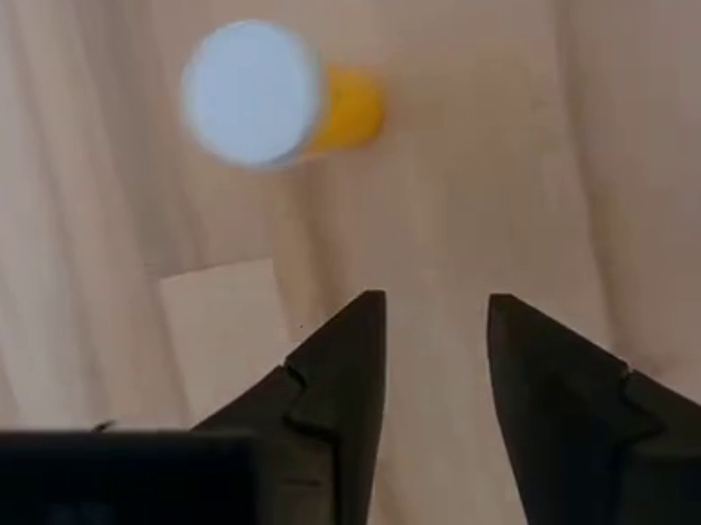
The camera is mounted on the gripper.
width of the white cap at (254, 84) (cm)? 2.8
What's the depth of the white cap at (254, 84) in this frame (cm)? 11.1
